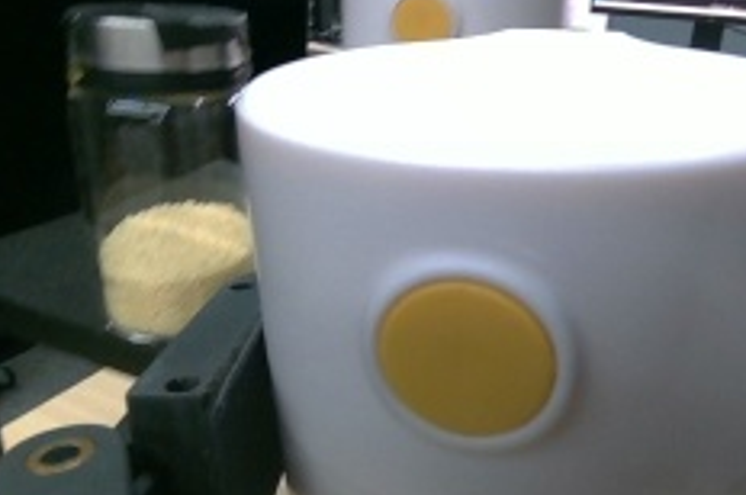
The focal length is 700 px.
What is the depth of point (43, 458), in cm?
6.5
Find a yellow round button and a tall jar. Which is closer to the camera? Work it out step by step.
Yellow round button: at (467, 345), depth: about 5.7 cm
Tall jar: at (159, 56), depth: about 20.2 cm
Compare the depths: 5.7 < 20.2
Closer to the camera: yellow round button
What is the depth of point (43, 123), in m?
1.38
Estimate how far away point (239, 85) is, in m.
0.23
